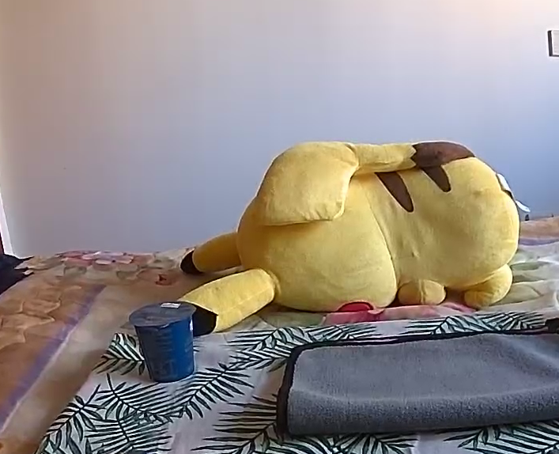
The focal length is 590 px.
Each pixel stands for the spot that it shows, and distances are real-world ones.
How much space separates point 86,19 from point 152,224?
69.9 cm

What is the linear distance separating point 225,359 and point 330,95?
1253 millimetres

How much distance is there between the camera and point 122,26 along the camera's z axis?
1.717 m

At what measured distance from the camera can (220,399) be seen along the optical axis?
1.709 ft

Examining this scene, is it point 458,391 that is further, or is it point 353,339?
point 353,339

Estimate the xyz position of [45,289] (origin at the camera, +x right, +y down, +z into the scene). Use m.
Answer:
(-0.360, 0.085, 0.850)

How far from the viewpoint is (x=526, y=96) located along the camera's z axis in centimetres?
165.3

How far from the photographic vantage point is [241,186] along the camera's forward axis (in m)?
1.803

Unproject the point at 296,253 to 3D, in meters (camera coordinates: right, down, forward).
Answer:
(0.021, 0.033, 0.730)

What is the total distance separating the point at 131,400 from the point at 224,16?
1.406 meters

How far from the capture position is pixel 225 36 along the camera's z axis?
170.3 cm

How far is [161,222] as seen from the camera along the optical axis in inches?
72.90

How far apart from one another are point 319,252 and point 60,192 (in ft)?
4.518

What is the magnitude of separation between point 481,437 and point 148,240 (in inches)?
61.88

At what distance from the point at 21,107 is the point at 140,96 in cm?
42.4

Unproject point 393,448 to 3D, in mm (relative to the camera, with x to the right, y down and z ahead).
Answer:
(85, 166, 416)

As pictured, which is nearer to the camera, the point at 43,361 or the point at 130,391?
the point at 130,391

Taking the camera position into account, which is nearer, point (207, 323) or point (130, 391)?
point (130, 391)

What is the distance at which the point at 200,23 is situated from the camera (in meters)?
1.698

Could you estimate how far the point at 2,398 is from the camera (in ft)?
1.836

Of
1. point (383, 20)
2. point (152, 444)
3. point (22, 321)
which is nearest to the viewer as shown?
point (152, 444)

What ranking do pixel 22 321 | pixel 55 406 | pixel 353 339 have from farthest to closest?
pixel 22 321 > pixel 353 339 > pixel 55 406

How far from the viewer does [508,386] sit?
0.461 meters
